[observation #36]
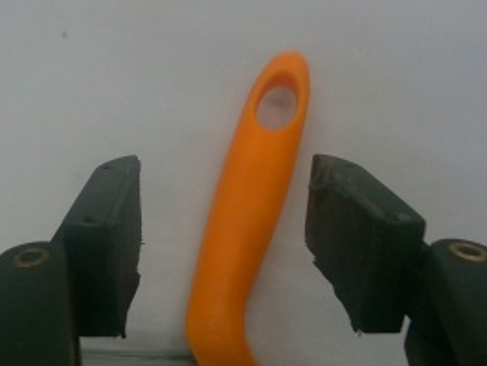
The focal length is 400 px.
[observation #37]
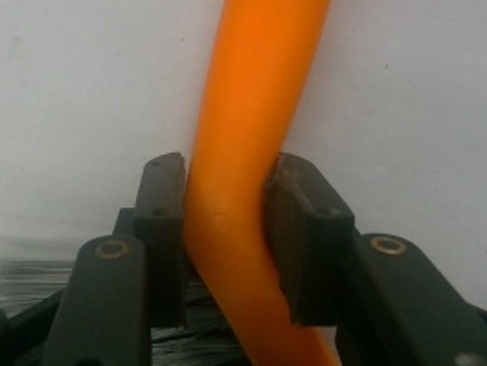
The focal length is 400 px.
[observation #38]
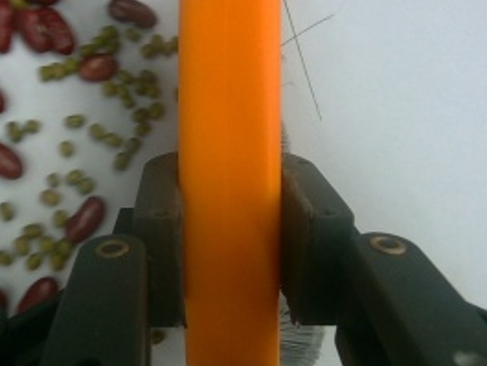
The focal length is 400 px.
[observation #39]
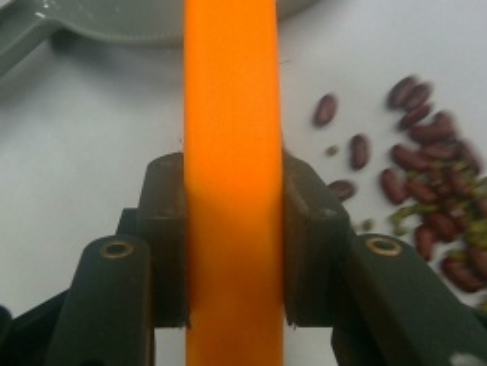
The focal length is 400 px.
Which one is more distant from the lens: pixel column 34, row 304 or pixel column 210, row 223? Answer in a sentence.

Of the two, pixel column 34, row 304 and pixel column 210, row 223, the farther is pixel column 34, row 304.

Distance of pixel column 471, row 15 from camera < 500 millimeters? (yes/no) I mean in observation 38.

Yes

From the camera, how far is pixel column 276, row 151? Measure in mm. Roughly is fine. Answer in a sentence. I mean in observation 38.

The distance from the camera to pixel column 276, row 151 is 77 millimeters.

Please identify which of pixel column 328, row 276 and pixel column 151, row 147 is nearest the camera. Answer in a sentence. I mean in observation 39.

Looking at pixel column 328, row 276 and pixel column 151, row 147, the camera sits closer to pixel column 328, row 276.

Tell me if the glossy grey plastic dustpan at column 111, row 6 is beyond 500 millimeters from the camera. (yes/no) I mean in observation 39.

No

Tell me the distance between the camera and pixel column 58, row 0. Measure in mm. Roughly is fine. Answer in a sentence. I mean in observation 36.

Relative to the camera, pixel column 58, row 0 sits at a depth of 184 millimeters.

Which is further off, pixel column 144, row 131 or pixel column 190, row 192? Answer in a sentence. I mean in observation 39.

Out of pixel column 144, row 131 and pixel column 190, row 192, the one further from the camera is pixel column 144, row 131.

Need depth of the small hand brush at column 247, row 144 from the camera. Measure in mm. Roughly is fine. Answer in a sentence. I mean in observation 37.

The distance between the lens and the small hand brush at column 247, row 144 is 84 millimeters.

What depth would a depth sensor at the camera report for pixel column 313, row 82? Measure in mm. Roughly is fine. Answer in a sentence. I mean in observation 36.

The range from the camera to pixel column 313, row 82 is 174 millimeters.

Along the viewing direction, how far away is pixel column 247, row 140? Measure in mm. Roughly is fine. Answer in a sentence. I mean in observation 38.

The camera's distance to pixel column 247, row 140 comes out to 75 millimeters.

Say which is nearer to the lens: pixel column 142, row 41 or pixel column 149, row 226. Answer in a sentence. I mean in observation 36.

Weighing pixel column 142, row 41 against pixel column 149, row 226 for camera distance, the nearer is pixel column 149, row 226.

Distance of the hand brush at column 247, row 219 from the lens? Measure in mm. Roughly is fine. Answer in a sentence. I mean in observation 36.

The hand brush at column 247, row 219 has a depth from the camera of 137 millimeters.

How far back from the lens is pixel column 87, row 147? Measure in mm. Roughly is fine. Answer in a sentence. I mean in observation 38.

The estimated depth of pixel column 87, row 147 from the camera is 117 millimeters.

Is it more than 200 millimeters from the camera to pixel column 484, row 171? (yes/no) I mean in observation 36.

No

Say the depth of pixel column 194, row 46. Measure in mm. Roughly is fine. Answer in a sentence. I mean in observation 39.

The camera sees pixel column 194, row 46 at a depth of 87 millimeters.

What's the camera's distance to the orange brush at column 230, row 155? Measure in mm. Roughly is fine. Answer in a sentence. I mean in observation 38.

The image puts the orange brush at column 230, row 155 at a depth of 74 millimeters.

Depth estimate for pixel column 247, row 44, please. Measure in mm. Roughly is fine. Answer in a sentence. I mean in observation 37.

Measured from the camera, pixel column 247, row 44 is 84 millimeters away.

